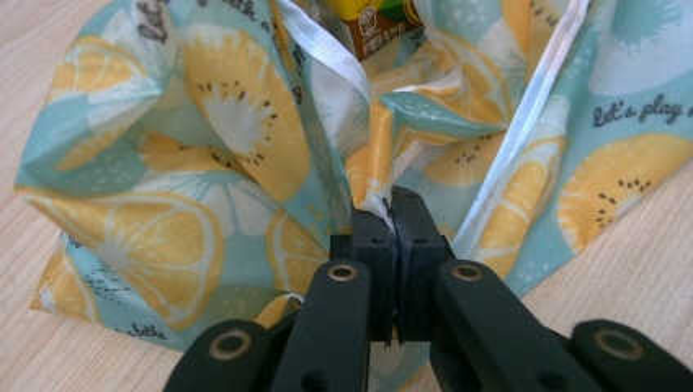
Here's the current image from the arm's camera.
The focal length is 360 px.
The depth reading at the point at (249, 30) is 95 millimetres.
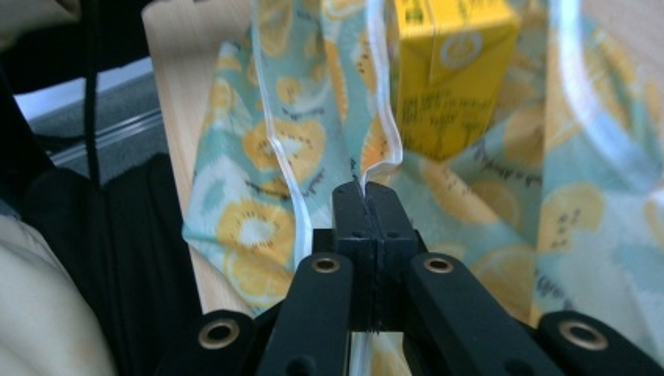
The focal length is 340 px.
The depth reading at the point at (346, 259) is 73 millimetres.
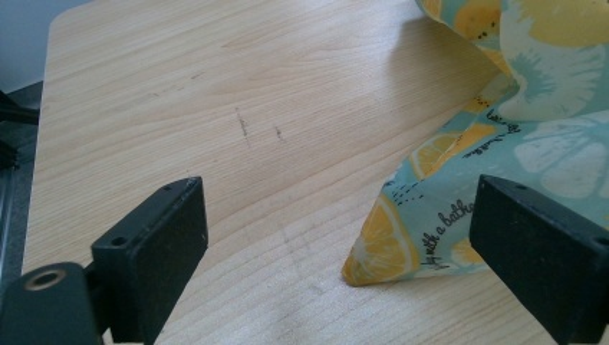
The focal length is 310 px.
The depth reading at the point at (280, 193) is 182 millimetres.
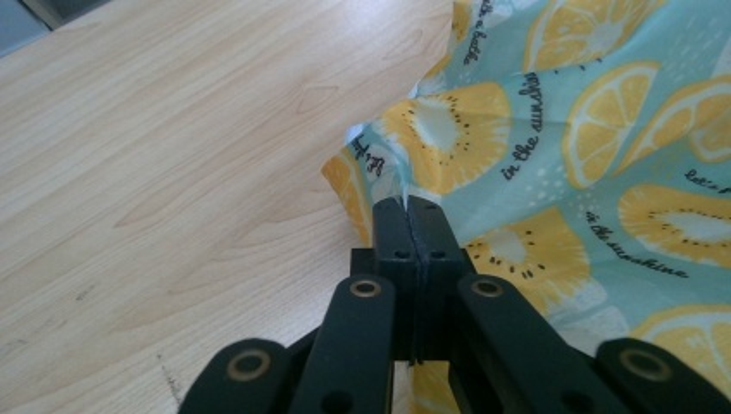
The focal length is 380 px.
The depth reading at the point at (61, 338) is 191 millimetres.
